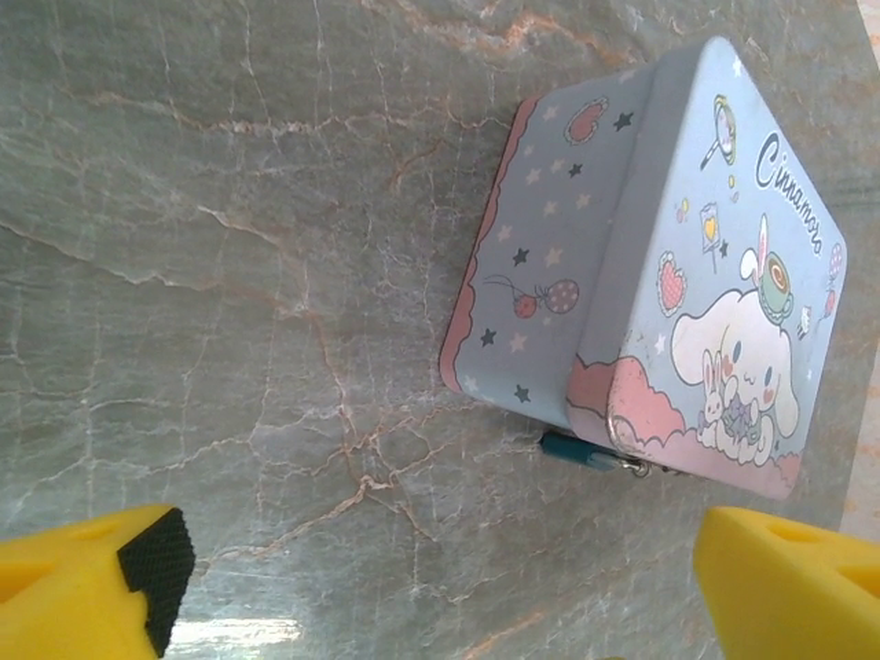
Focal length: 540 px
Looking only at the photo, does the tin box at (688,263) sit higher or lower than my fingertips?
The tin box at (688,263) is higher in the photo.
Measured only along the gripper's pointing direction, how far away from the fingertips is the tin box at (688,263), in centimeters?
The along-axis distance from the fingertips to the tin box at (688,263) works out to 9 centimeters.
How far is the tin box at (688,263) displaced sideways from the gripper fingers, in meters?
Seen from the wrist camera, the tin box at (688,263) is offset from the fingertips by 0.07 meters to the right.
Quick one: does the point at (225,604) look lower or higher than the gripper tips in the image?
In the image, the point at (225,604) appears lower than the gripper tips.
